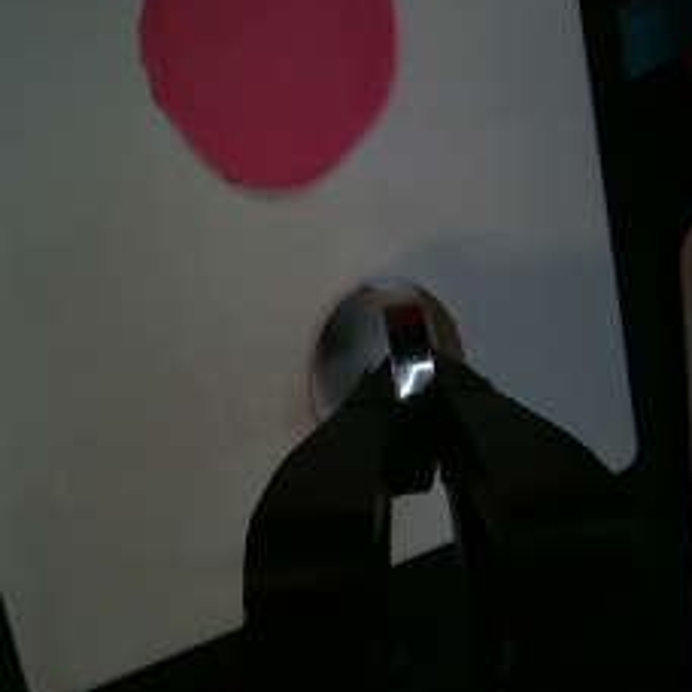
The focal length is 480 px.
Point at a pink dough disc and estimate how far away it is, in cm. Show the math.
Location: (271, 56)
Edge pixels: (144, 62), (393, 62)
Span in the image = 393 - 144 = 249 px
Real span ~ 9.7 cm
Distance = focal length * real span / span in the image = 480 * 9.7 / 249 = 18.7 cm
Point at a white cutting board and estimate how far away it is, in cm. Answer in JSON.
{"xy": [159, 317], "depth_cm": 18.7}
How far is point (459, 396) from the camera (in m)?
0.110
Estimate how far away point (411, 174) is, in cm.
20.2
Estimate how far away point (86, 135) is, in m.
0.179
